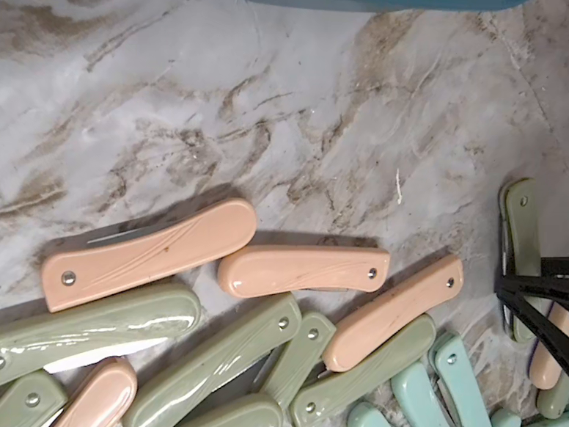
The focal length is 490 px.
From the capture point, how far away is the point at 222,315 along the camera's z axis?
0.235 meters

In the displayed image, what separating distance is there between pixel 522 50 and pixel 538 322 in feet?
0.484

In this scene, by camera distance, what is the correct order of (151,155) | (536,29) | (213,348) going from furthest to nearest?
(536,29) → (213,348) → (151,155)

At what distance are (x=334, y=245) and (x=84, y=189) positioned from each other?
13.3 cm

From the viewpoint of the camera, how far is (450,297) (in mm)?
308

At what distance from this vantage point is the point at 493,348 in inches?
13.98

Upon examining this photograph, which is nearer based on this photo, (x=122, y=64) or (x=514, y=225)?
(x=122, y=64)

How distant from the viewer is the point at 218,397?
23.5 cm

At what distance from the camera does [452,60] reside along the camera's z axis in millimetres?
296

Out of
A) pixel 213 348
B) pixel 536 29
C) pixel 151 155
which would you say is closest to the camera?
pixel 151 155

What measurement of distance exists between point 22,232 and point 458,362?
0.261 metres

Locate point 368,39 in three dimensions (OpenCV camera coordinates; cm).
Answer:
(3.7, -8.0, 26.1)

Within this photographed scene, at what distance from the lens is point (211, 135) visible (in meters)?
0.220

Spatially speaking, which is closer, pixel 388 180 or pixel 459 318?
pixel 388 180

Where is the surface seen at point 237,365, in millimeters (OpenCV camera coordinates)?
(-24, 67, 232)

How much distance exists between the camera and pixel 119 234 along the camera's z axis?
19.7 centimetres

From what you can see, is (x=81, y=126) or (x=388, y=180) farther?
(x=388, y=180)

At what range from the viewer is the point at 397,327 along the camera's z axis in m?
0.287

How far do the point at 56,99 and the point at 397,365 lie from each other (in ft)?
0.724

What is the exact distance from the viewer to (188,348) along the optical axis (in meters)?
0.227

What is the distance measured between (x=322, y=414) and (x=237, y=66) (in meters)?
0.171

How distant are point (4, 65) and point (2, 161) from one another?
3.3 cm

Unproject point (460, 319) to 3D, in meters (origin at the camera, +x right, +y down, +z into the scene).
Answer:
(0.102, 0.062, 0.332)
